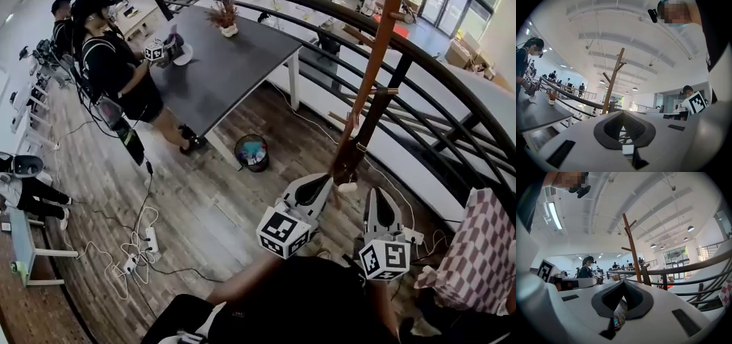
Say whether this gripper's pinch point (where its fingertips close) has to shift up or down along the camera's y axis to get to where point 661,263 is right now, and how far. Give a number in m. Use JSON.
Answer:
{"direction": "down", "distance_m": 0.821}

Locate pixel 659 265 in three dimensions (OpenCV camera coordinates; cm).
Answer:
(495.6, 116.7, 622.3)

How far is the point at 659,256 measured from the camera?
619.7cm

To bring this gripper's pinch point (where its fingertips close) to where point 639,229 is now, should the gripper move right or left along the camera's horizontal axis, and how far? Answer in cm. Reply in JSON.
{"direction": "right", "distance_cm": 134.3}

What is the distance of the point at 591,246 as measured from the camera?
291.9 cm

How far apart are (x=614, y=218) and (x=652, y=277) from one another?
7.541 metres

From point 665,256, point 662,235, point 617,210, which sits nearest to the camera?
point 617,210

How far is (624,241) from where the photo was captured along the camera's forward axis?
4.353 m

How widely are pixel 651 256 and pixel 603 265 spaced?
574.8 centimetres

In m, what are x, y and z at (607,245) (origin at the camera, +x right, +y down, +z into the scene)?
(-1.207, -0.846, 3.494)

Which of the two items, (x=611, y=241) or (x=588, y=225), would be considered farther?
(x=611, y=241)

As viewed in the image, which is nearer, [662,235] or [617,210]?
[617,210]

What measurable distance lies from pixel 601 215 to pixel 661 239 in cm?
638.9

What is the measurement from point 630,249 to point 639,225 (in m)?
3.958

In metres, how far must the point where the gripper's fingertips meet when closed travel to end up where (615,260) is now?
4.984

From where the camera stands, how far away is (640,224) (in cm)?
316.3

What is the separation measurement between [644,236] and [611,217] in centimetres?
362.1

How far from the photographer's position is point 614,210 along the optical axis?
6.493ft

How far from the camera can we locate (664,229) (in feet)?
12.305

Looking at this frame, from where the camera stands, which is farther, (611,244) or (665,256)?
(665,256)

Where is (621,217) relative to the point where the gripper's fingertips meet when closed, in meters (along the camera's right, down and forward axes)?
(-0.161, -2.204, 2.241)

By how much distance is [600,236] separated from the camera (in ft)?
10.609

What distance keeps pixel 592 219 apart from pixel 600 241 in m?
1.531

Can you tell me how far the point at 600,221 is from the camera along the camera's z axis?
237.2 cm

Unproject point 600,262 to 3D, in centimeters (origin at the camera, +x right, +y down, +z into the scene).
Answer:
(-214.2, 49.1, 443.6)

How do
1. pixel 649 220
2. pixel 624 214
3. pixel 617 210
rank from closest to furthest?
pixel 624 214 → pixel 617 210 → pixel 649 220

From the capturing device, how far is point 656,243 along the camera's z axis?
5824mm
